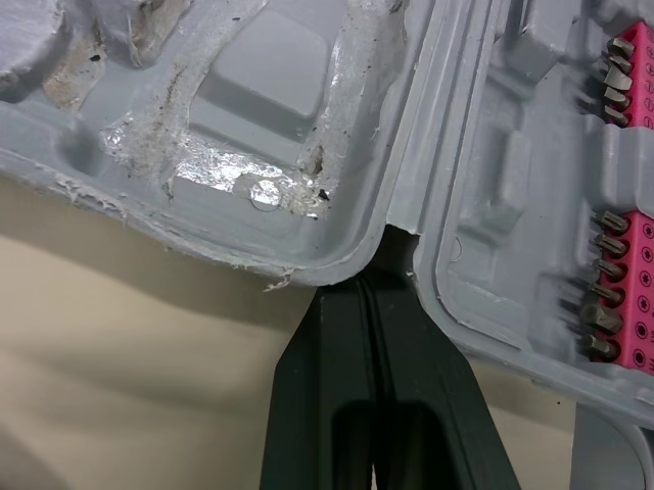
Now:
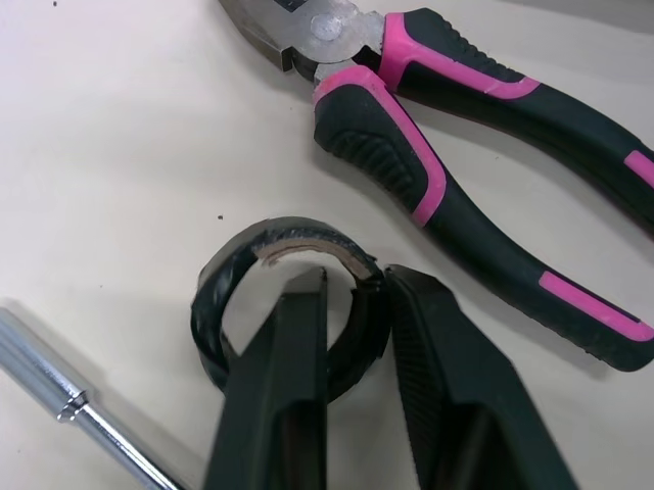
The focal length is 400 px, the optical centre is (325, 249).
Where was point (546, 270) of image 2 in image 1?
out of view
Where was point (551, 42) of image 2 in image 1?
out of view
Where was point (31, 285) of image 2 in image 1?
out of view
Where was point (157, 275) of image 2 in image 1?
out of view
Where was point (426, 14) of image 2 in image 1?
out of view
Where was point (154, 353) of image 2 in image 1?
out of view
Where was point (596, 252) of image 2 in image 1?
out of view
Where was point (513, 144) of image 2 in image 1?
out of view
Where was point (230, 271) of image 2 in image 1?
moved
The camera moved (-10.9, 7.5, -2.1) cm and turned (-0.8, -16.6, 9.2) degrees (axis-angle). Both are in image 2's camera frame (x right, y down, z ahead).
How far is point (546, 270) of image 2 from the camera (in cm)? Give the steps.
In image 1: out of view, so can't triangulate
Depth ≈ 9.0 cm
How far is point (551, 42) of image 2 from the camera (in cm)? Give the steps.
In image 1: out of view, so can't triangulate
Depth ≈ 11.4 cm
